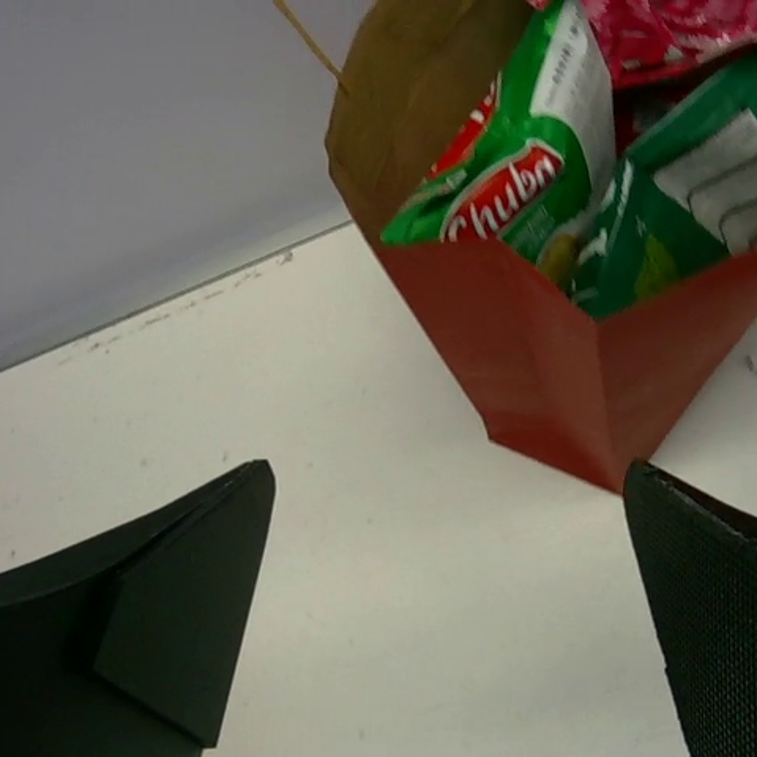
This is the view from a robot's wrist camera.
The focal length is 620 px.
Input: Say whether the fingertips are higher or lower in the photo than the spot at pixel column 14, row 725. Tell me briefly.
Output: In the photo, the fingertips appear higher than the spot at pixel column 14, row 725.
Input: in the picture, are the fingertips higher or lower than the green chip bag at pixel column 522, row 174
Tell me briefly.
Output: The fingertips are lower in the picture.
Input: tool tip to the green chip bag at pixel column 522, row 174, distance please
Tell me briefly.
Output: 17.2 cm, roughly.
